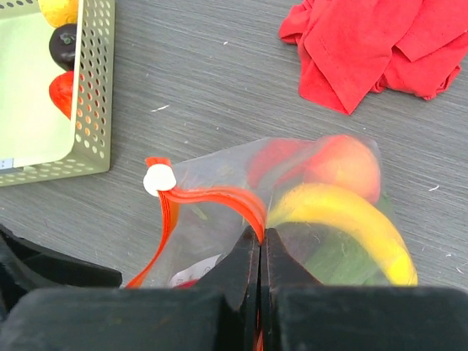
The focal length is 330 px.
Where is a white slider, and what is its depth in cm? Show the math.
Location: (160, 178)
Edges: (144, 186), (173, 171)
Apparent span = sqrt((173 - 144)^2 + (186 - 171)^2) = 33 px
Actual span: about 1.6 cm
Depth = focal length * actual span / apparent span = 330 * 1.6 / 33 = 16.0 cm
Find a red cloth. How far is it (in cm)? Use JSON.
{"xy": [364, 40], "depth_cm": 33.6}
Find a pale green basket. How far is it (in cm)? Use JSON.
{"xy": [44, 146], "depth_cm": 42.7}
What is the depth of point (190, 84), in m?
0.429
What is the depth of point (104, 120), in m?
0.406
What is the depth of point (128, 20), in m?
0.467
